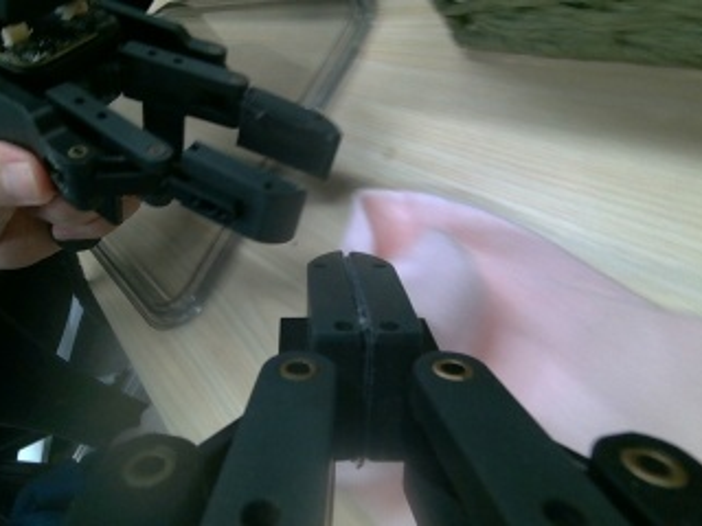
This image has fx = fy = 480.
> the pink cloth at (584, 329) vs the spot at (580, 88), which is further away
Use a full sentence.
Of the two, the pink cloth at (584, 329) and the spot at (580, 88), the farther is the spot at (580, 88).
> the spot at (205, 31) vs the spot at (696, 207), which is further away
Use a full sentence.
Of the two, the spot at (205, 31) and the spot at (696, 207), the farther is the spot at (205, 31).
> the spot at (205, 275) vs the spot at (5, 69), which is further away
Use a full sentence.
Of the two, the spot at (205, 275) and the spot at (5, 69), the farther is the spot at (205, 275).
